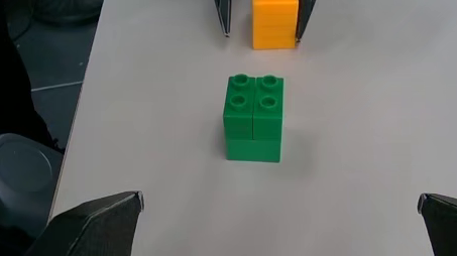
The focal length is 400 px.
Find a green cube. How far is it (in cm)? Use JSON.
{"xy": [267, 107], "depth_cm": 19.2}
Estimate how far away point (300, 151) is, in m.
0.225
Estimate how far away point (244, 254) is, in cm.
18.8
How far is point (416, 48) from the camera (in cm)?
27.7
